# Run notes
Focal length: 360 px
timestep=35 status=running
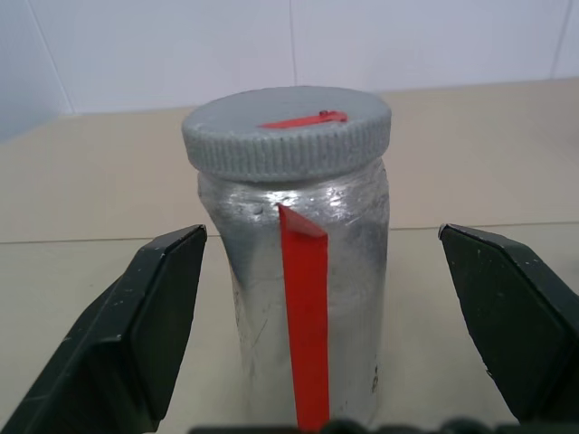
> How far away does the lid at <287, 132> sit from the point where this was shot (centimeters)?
6.7
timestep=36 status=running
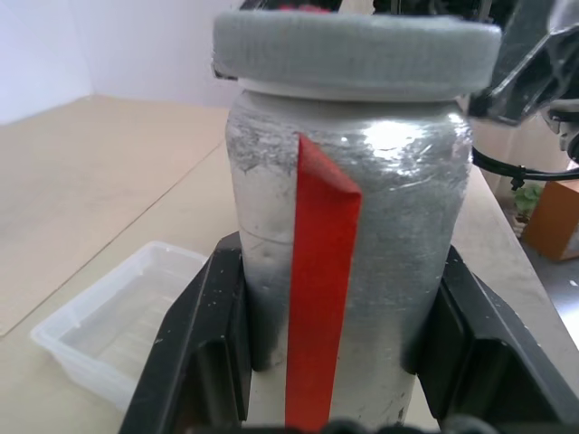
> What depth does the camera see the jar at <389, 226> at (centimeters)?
5.7
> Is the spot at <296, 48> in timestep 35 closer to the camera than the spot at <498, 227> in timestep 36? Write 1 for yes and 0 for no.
0
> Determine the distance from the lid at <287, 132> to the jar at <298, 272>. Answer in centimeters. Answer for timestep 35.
2.9
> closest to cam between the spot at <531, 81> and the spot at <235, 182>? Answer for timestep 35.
spot at <235, 182>
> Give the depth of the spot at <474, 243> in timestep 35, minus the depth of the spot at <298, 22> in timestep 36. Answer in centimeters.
3.2
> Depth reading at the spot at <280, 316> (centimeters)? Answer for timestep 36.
6.8
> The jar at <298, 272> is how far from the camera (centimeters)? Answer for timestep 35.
7.5
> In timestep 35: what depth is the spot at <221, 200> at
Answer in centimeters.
7.7
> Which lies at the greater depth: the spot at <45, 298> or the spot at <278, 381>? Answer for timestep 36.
spot at <45, 298>
